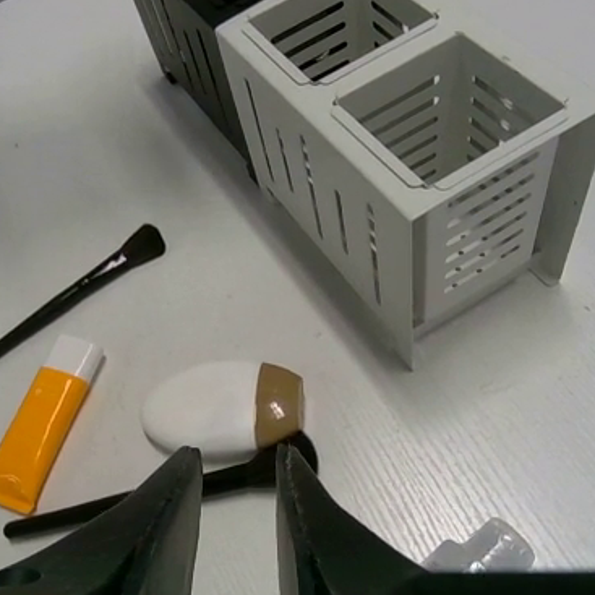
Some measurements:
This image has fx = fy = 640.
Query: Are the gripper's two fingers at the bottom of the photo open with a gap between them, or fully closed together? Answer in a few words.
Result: Open, with a gap
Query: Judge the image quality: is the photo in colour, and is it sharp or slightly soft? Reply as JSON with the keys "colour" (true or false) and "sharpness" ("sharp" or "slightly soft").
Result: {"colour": true, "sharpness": "slightly soft"}
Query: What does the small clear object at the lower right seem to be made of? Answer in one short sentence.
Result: It seems to be made of transparent plastic or glass.
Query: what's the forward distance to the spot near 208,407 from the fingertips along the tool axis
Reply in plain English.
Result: The spot near 208,407 is 14.5 centimeters ahead.
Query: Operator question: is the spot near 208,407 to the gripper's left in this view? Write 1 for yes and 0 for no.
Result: 1
